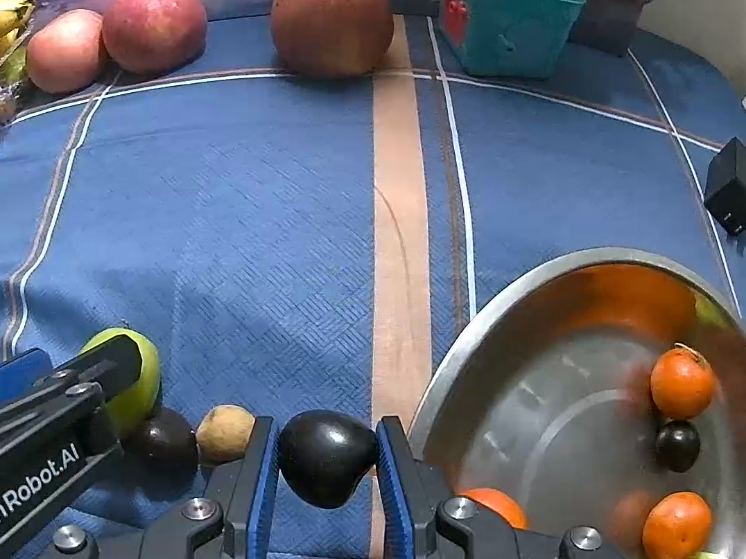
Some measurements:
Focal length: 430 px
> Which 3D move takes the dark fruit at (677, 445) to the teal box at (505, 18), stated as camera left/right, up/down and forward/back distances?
6.0 cm left, then 24.3 cm up, then 4.7 cm forward
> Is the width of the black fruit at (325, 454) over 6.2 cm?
No
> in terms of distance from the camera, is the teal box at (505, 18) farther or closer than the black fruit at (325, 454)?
Farther
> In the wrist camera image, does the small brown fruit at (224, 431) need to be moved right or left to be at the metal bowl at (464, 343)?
Right
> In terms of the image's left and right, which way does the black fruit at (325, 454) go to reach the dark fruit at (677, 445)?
Right
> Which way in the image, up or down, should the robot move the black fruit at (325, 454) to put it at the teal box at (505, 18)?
Up
